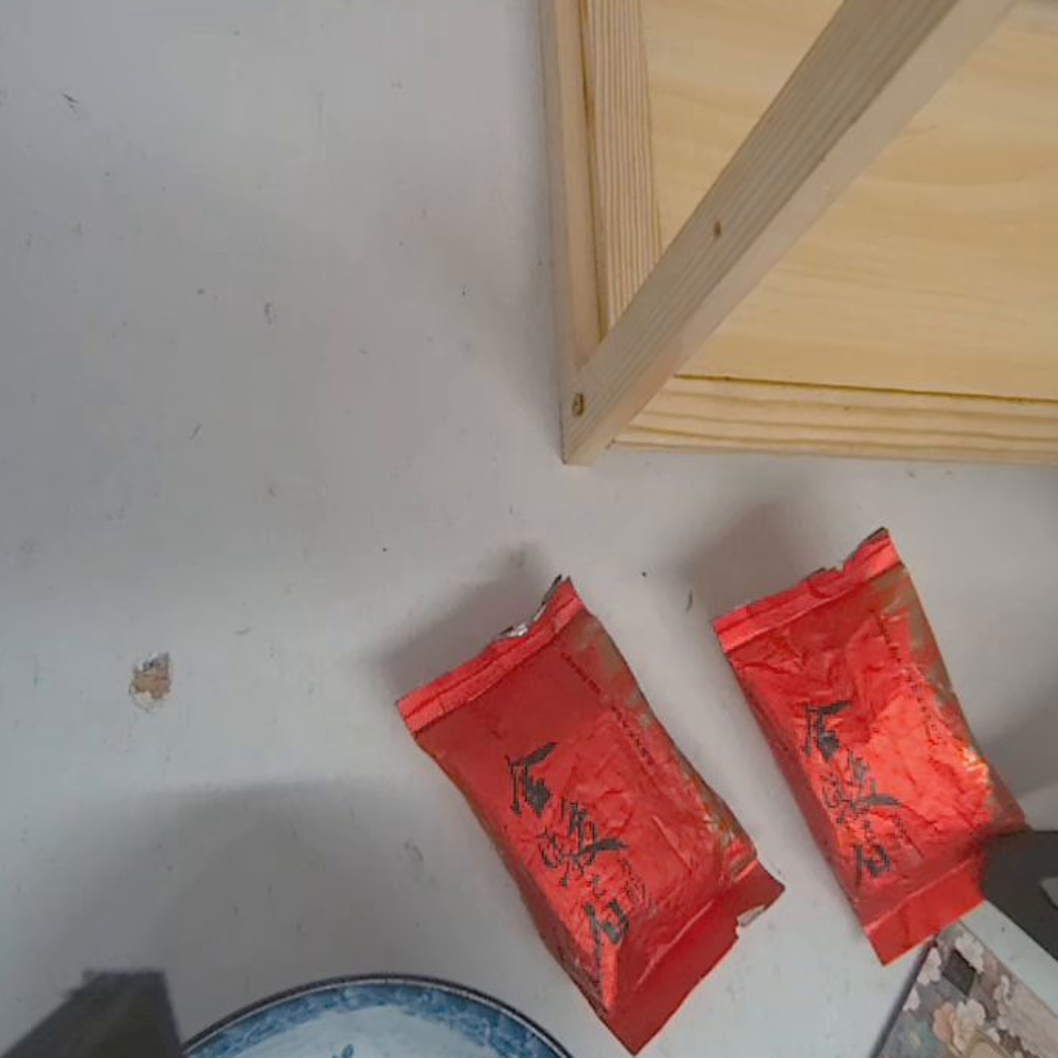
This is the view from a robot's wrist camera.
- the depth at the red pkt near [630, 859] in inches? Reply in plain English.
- The range from the camera to the red pkt near [630, 859] is 10.2 inches.
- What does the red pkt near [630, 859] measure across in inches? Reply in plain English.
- To fit around the red pkt near [630, 859], the fingers should spread 2.0 inches.
